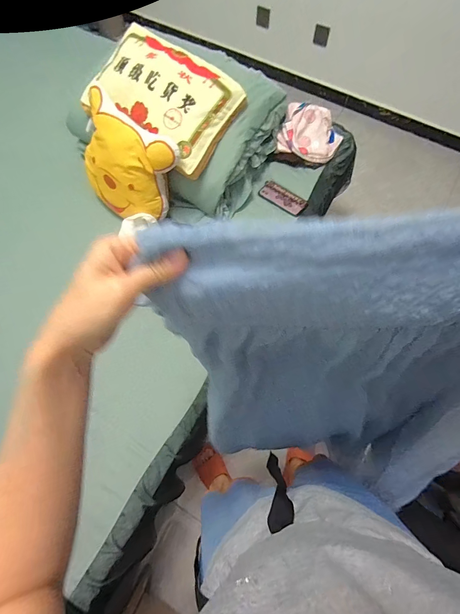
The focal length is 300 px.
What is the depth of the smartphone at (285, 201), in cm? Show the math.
Edge pixels: (262, 186), (303, 210)
Real size across the line of sight ≈ 15.9 cm
Apparent size = √((303 − 262)² + (210 − 186)²) = 48 px
Distance from the camera = focal length × real size / apparent size = 300 × 15.9 / 48 = 99.4 cm
